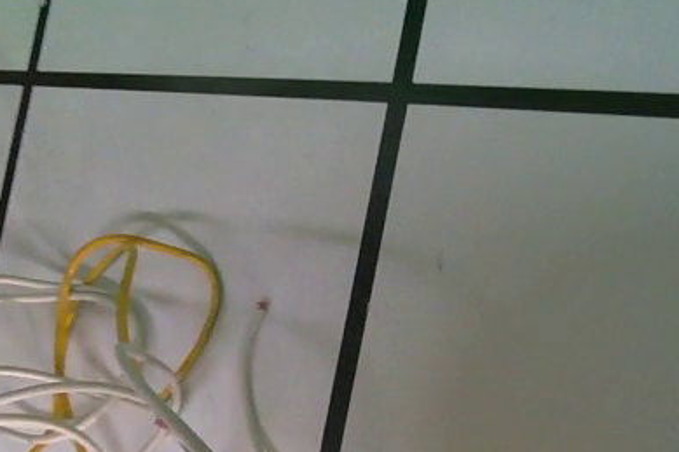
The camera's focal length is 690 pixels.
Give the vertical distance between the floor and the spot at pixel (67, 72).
The spot at pixel (67, 72) is 0 mm above the floor.
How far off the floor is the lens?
The lens's height over the floor is 118 mm.
